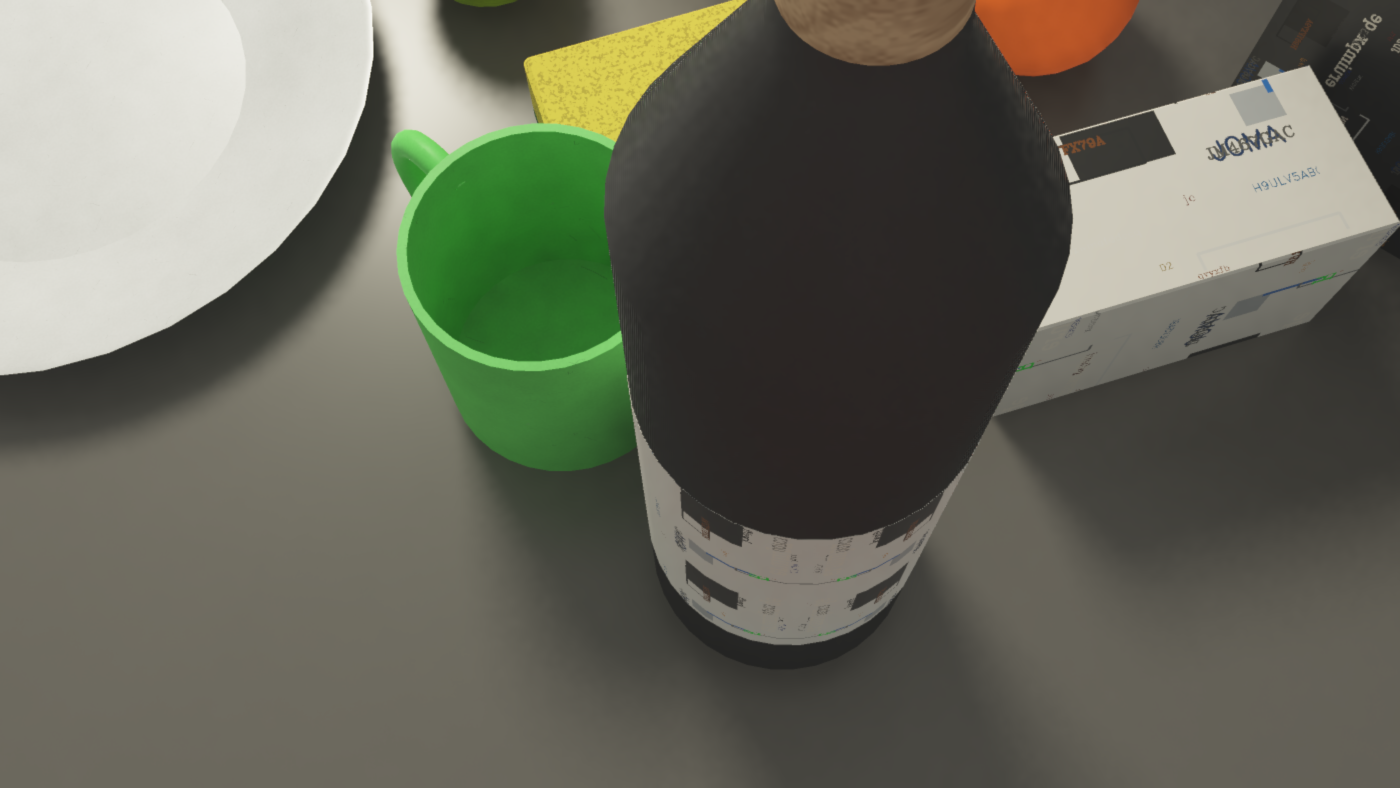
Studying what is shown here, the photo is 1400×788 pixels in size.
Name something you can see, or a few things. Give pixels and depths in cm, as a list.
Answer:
- box (1202, 232): 43.3 cm

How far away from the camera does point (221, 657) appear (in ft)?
1.505

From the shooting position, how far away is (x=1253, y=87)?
45.4cm

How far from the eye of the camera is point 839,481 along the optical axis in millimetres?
274

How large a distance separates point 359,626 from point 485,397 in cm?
9.7

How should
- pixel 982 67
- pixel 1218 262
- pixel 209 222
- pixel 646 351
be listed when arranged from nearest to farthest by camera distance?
pixel 982 67
pixel 646 351
pixel 1218 262
pixel 209 222

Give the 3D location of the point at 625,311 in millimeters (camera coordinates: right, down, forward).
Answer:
(-14, -16, 261)

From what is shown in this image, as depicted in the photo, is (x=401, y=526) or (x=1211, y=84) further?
(x=1211, y=84)

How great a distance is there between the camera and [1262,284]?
44.7 centimetres

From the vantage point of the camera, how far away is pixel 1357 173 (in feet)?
1.446

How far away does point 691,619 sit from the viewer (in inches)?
17.36

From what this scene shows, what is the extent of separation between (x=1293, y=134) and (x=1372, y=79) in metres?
0.036

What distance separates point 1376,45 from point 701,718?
310 mm

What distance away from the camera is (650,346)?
25.6 centimetres

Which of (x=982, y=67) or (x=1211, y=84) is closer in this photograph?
(x=982, y=67)

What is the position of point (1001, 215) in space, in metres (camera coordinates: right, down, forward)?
(0.050, -0.030, 0.226)

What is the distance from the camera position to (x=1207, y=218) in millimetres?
435

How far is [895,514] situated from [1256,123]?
0.230 meters
